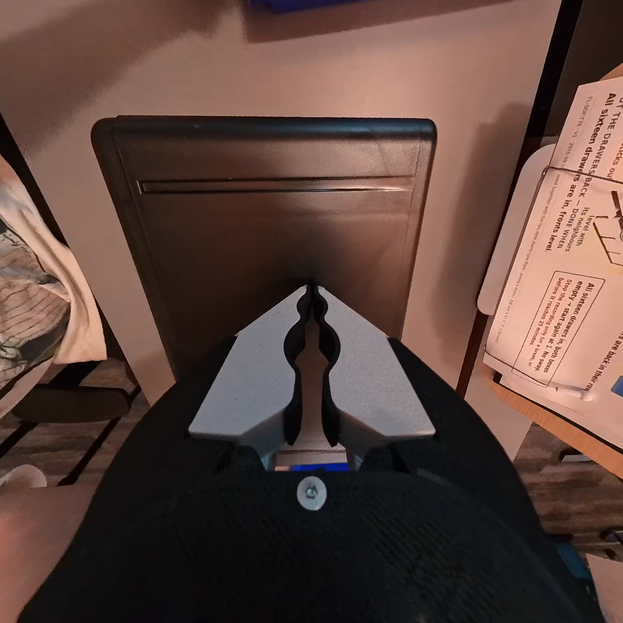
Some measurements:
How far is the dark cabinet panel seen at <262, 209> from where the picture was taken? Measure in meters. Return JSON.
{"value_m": 0.133}
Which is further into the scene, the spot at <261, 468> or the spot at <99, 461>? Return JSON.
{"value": "spot at <99, 461>"}
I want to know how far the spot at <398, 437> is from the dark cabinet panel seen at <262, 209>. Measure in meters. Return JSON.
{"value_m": 0.118}
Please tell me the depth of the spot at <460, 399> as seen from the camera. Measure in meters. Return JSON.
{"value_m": 0.072}
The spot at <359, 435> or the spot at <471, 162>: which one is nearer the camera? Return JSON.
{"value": "spot at <359, 435>"}
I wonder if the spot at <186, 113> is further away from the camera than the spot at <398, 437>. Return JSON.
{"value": true}
